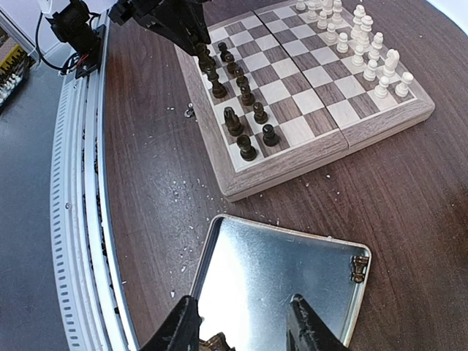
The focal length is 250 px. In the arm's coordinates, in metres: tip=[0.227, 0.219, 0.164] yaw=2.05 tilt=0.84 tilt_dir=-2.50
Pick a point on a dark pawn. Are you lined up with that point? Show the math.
Dark pawn: pixel (247, 150)
Spot straight below the gripper: (268, 288)
Error right in the picture ≈ -0.011 m
Error up in the picture ≈ 0.130 m
Picture right, in the arm's axes = (cos(yaw), sin(yaw)) = (cos(2.05), sin(2.05)) = (-0.461, 0.887)
Picture up, in the arm's axes = (-sin(yaw), cos(yaw)) = (-0.887, -0.461)
Move = error right × picture right + error up × picture up = -0.011 × (-0.461, 0.887) + 0.130 × (-0.887, -0.461) = (-0.110, -0.070) m
Target = tip + move = (0.227, 0.219) + (-0.110, -0.070) = (0.117, 0.149) m
Length of the move = √((-0.110)² + (-0.070)²) = 0.130 m
Lined up (within 0.02 m)? 0.130 ≥ 0.02, so no
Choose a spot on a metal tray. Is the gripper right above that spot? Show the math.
Metal tray: pixel (256, 263)
Spot straight below the gripper: (268, 288)
Error right in the picture ≈ -0.012 m
Error up in the picture ≈ 0.027 m
Picture right, in the arm's axes = (cos(yaw), sin(yaw)) = (cos(2.05), sin(2.05)) = (-0.461, 0.887)
Picture up, in the arm's axes = (-sin(yaw), cos(yaw)) = (-0.887, -0.461)
Move = error right × picture right + error up × picture up = -0.012 × (-0.461, 0.887) + 0.027 × (-0.887, -0.461) = (-0.018, -0.023) m
Target = tip + move = (0.227, 0.219) + (-0.018, -0.023) = (0.209, 0.196) m
Length of the move = √((-0.018)² + (-0.023)²) = 0.029 m
Lined up (within 0.02 m)? 0.029 ≥ 0.02, so no
